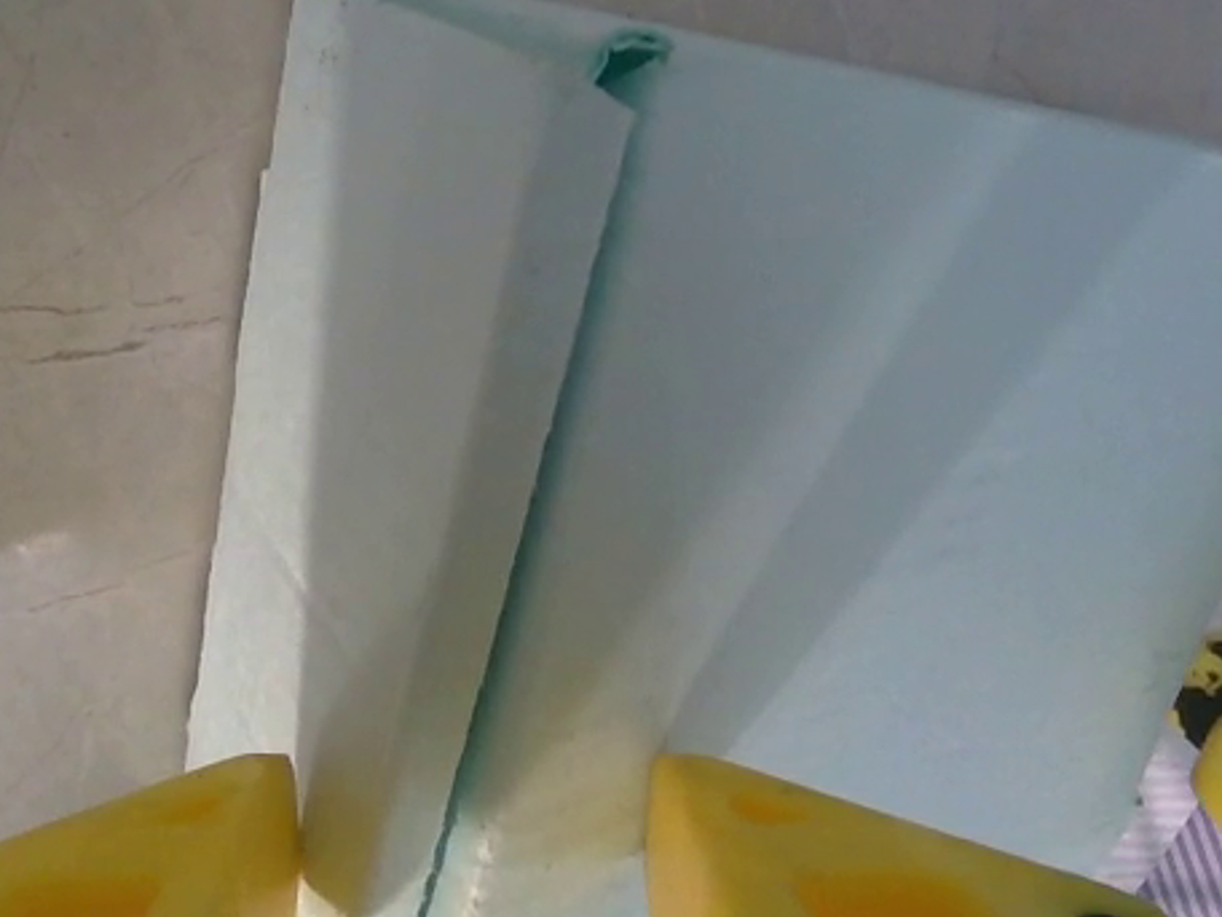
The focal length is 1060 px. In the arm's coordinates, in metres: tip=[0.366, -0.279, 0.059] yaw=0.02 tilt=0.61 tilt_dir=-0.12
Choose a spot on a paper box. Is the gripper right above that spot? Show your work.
Paper box: at (907, 441)
Where the gripper would land: (470, 812)
Offset right in the image ~ 0.049 m
Offset up in the image ~ 0.022 m
Image right, in the arm's axes = (cos(yaw), sin(yaw)) = (cos(0.02), sin(0.02)) = (1.000, 0.020)
Image up, in the arm's axes = (-sin(yaw), cos(yaw)) = (-0.020, 1.000)
Move = offset right * image right + offset up * image up = 0.049 * (1.000, 0.020) + 0.022 * (-0.020, 1.000) = (0.049, 0.023) m
Target = tip + move = (0.366, -0.279) + (0.049, 0.023) = (0.415, -0.256) m
Length of the move = sqrt(0.049**2 + 0.023**2) = 0.054 m
Lined up (within 0.02 m)? 0.054 >= 0.02, so no
